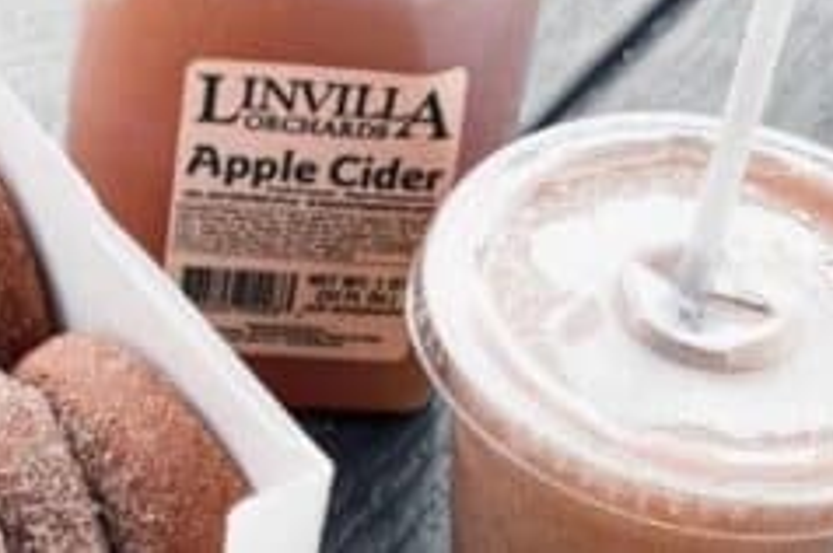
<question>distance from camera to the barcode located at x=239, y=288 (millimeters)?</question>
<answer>989 mm</answer>
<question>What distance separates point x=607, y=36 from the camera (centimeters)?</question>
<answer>112.6 cm</answer>
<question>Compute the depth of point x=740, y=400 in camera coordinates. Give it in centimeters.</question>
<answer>91.7 cm</answer>
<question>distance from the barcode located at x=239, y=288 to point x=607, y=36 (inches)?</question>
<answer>7.2 in</answer>
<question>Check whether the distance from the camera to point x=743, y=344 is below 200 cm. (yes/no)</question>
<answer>yes</answer>
